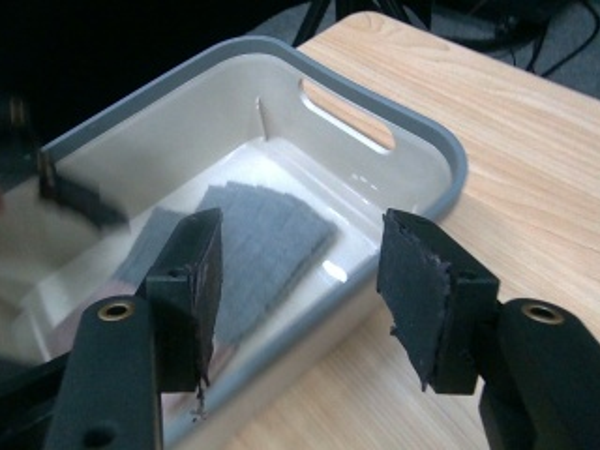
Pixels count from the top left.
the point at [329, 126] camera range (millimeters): 279
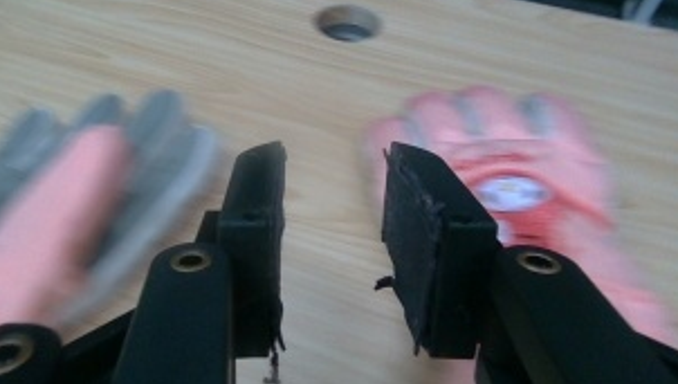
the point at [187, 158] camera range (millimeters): 228
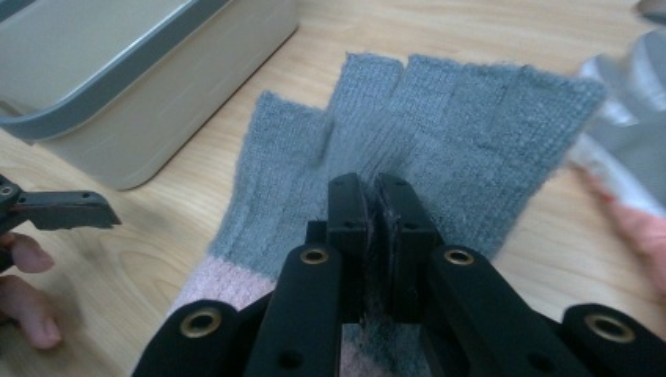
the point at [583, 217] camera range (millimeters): 201
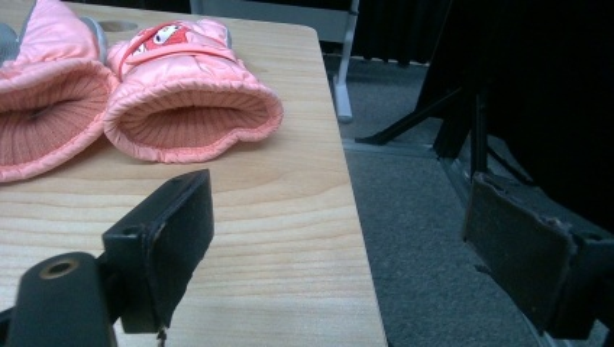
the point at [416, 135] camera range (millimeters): 1381
